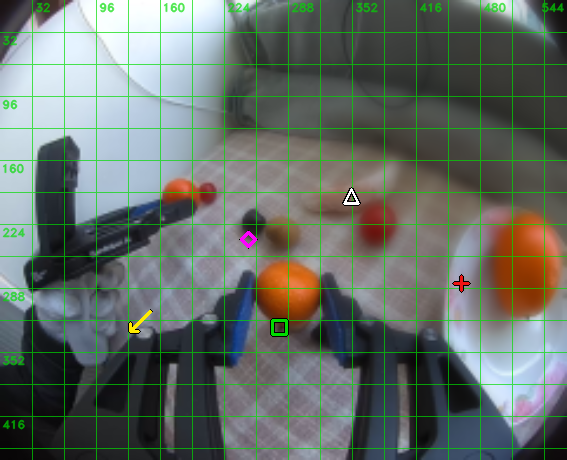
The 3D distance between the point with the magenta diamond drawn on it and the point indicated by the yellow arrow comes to 17.6 cm.
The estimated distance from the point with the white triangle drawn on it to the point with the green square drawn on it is 12.5 cm.
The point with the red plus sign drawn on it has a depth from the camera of 10.7 cm.
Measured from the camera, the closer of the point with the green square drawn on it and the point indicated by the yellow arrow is the point with the green square drawn on it.
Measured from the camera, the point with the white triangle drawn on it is 18.6 cm away.
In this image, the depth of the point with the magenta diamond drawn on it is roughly 21.2 cm.
